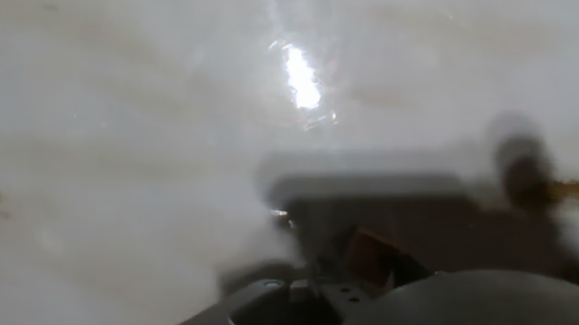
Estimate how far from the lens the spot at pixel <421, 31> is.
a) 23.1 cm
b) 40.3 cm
a)

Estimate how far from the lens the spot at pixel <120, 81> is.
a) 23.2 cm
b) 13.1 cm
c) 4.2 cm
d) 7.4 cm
a)

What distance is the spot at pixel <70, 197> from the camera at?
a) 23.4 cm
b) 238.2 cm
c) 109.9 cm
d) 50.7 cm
a)

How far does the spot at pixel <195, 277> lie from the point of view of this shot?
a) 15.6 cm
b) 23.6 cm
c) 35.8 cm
b)

